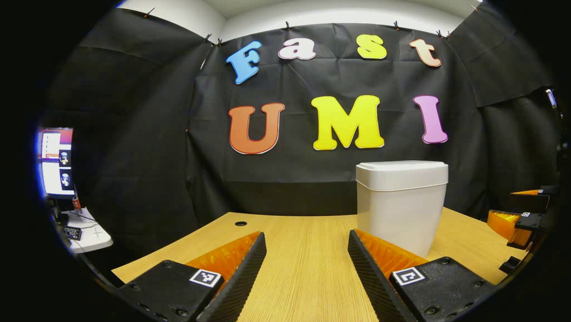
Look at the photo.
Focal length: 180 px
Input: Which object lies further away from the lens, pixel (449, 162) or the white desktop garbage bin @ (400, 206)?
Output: pixel (449, 162)
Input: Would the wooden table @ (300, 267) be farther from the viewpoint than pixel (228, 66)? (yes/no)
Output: no
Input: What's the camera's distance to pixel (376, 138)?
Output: roughly 73.7 centimetres
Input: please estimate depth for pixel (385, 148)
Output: roughly 72.3 centimetres
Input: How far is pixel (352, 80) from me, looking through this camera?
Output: roughly 77.8 centimetres
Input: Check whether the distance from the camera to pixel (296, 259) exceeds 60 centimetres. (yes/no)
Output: no
